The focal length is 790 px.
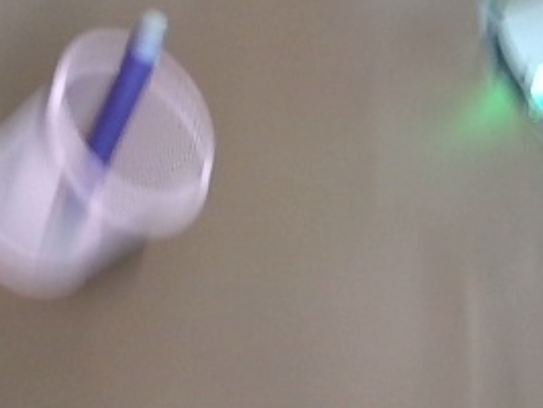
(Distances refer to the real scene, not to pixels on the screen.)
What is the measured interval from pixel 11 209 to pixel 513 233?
57.7 cm

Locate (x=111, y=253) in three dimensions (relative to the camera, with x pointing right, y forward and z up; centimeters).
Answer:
(-8.5, 41.8, -2.6)

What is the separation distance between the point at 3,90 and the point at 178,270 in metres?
0.146

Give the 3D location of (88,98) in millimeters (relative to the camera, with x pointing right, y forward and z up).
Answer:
(-82, 350, 47)

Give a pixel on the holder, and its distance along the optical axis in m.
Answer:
(68,227), 0.363 m

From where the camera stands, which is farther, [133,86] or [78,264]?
[78,264]

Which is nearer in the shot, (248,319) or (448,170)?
(248,319)

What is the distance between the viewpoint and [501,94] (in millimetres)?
944

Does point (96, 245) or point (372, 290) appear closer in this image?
point (96, 245)

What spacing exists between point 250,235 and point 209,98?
0.106m

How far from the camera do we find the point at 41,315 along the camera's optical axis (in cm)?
40.1

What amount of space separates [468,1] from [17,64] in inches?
27.18

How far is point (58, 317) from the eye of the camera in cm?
40.7

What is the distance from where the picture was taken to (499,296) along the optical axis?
0.742 m

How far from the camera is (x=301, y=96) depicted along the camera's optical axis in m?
0.649

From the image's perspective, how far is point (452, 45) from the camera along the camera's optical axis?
90.4cm

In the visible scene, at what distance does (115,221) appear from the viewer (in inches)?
13.61

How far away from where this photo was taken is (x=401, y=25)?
0.832 meters

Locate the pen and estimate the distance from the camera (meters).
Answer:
(125, 86), 0.345 meters
